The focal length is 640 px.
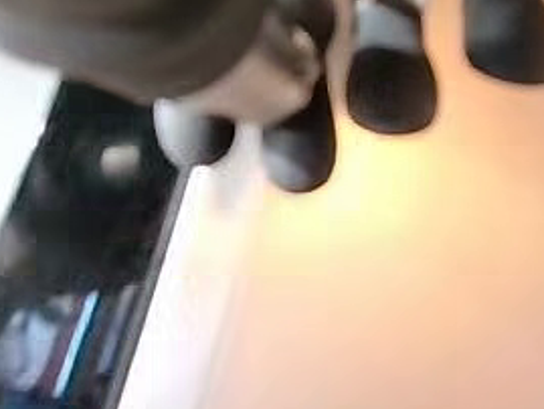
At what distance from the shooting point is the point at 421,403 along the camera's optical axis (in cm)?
16.3

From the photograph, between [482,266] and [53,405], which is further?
[482,266]

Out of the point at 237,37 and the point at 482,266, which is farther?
the point at 482,266

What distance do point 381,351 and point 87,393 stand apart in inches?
2.92

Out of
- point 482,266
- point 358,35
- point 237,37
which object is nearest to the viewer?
point 237,37

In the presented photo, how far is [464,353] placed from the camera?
0.165 m

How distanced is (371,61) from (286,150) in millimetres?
21

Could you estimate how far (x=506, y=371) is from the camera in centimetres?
16.5

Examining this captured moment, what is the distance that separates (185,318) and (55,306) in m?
0.034

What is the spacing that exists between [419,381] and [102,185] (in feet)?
0.306

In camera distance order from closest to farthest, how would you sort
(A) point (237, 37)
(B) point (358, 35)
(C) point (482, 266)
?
(A) point (237, 37) → (B) point (358, 35) → (C) point (482, 266)

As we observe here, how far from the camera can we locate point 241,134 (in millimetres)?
111

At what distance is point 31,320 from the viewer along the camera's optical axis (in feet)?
0.394

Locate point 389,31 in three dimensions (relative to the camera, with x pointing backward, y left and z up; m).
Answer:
(-0.104, -0.020, 0.029)

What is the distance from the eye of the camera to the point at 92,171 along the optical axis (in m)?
0.123

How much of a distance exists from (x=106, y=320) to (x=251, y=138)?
0.140ft

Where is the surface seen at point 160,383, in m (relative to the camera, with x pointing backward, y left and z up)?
(-0.148, 0.025, -0.039)

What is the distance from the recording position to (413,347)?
0.537 feet

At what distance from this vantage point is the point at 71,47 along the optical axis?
6.3 cm

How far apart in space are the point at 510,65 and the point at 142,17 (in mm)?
64

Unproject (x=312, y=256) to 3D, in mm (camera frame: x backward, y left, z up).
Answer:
(-163, -10, -13)

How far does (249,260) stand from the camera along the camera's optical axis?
0.530ft
